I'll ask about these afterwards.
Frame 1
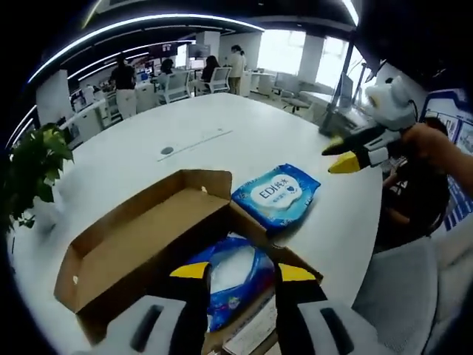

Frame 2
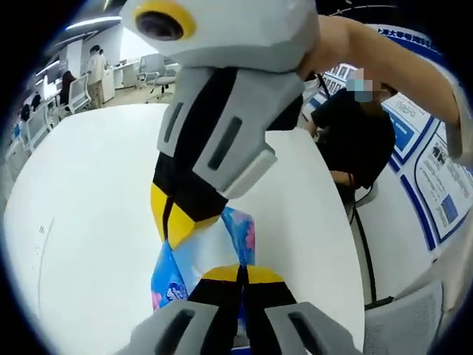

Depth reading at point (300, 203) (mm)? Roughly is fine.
260 millimetres.
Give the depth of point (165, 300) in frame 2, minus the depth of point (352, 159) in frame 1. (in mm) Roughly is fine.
-80 millimetres.
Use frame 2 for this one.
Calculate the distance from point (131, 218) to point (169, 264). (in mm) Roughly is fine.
124 millimetres.
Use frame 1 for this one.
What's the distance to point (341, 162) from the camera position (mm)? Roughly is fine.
180 millimetres.
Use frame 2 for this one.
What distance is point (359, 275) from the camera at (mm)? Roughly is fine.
190 millimetres.
